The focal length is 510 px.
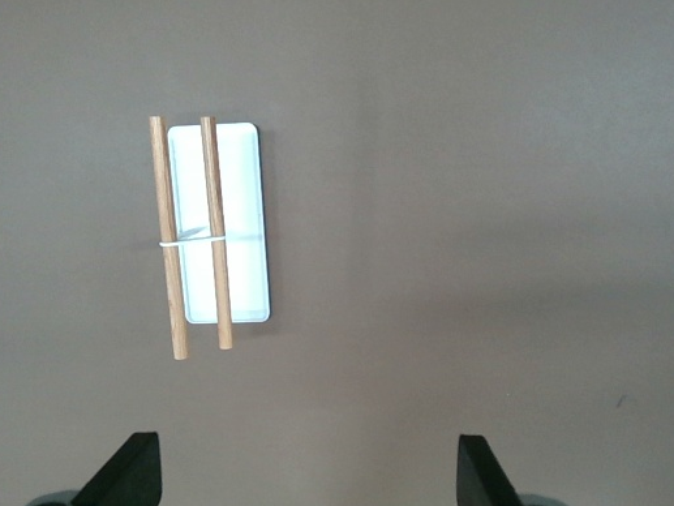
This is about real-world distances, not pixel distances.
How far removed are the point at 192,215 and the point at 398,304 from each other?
275 millimetres

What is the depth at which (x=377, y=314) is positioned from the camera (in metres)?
0.634

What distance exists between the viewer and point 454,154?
0.602 metres

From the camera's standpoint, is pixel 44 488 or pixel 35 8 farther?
pixel 44 488

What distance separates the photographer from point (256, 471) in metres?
0.672

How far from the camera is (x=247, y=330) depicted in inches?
25.31

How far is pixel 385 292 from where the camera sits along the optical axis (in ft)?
2.065

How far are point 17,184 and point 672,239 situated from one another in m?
0.805

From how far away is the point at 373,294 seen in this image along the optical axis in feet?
2.067

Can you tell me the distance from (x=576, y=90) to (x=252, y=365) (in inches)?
20.27

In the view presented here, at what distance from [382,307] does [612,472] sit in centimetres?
38.3

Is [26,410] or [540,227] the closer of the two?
[540,227]

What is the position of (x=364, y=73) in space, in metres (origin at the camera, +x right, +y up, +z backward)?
(0.032, 0.207, -0.593)

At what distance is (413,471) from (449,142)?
0.428 meters

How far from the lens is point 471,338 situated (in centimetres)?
63.4

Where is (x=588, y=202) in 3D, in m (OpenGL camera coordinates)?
(0.302, 0.060, -0.605)

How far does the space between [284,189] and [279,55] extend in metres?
0.154

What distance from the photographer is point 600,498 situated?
660mm

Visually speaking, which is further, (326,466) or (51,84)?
(326,466)

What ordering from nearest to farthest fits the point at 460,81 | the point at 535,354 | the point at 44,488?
the point at 460,81 < the point at 535,354 < the point at 44,488

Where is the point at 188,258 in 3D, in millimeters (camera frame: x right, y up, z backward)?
(-182, -8, -619)

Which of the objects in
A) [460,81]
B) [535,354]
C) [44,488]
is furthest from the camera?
[44,488]

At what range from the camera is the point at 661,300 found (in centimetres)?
61.8
